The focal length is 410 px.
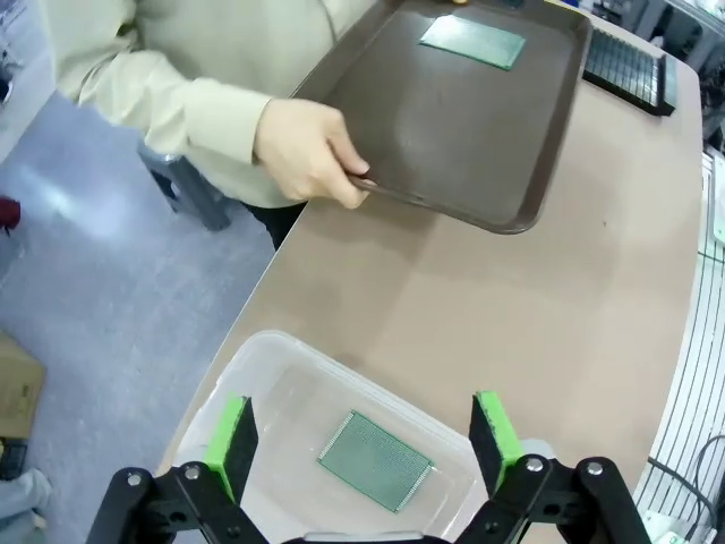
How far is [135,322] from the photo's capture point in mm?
1466

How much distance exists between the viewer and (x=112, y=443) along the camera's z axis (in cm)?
131.0

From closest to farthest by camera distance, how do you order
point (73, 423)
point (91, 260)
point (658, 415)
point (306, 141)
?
1. point (306, 141)
2. point (658, 415)
3. point (73, 423)
4. point (91, 260)

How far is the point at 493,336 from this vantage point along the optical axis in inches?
19.51

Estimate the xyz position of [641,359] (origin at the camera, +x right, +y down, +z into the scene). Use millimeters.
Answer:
(384, 114, 464)

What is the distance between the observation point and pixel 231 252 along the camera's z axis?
1518 millimetres

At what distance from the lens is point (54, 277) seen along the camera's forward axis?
1580 millimetres

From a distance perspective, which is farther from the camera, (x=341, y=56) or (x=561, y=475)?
(x=341, y=56)

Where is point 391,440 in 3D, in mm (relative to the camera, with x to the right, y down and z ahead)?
(33, 195, 461)

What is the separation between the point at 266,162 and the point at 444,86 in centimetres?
22.2

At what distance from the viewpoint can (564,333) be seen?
488 millimetres

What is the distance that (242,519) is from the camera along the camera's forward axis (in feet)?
0.265

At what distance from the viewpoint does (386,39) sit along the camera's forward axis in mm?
477

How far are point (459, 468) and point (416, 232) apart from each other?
0.311 metres

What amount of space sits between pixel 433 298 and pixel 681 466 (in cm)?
56.8

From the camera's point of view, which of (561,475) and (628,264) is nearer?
(561,475)

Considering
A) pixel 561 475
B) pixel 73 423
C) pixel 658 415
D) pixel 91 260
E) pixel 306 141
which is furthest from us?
pixel 91 260

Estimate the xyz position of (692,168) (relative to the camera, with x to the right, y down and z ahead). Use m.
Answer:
(0.602, -0.198, 0.554)

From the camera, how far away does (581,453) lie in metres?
0.435

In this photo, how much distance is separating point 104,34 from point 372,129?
31.7 cm

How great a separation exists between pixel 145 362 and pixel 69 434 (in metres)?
0.541

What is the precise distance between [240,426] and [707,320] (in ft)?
2.813

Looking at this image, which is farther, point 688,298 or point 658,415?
point 688,298
